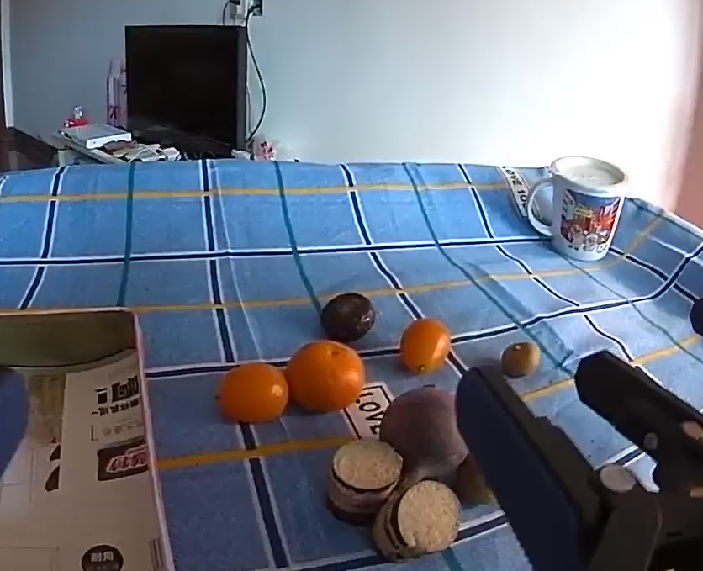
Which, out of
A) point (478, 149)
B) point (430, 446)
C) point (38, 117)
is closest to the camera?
point (430, 446)

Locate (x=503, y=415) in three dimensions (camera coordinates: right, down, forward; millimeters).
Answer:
(31, 26, 97)

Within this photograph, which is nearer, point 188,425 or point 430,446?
point 430,446

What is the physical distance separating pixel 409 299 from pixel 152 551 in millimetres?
296

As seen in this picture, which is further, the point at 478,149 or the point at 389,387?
the point at 478,149

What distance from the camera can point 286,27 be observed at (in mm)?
1603

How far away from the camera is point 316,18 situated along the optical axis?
1522 mm

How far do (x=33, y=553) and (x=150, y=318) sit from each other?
0.687ft

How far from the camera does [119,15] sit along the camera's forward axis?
84.97 inches

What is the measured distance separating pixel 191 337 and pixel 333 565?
196 millimetres

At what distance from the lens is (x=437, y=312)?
1.384 ft

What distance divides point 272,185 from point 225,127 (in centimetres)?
130.3

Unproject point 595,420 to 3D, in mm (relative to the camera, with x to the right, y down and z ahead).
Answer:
(167, 92, 311)

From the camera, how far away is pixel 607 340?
398 mm

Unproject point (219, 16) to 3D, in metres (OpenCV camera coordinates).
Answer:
(-0.483, -1.050, 1.764)

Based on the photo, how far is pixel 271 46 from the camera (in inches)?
65.88

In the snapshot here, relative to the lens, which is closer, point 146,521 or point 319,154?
point 146,521

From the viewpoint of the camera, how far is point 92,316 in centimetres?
28.0

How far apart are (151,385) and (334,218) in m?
0.279

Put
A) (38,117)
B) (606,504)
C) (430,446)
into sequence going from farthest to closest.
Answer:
1. (38,117)
2. (430,446)
3. (606,504)

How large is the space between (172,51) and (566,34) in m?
1.419

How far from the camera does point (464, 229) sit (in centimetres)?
56.3

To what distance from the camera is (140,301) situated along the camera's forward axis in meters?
0.377
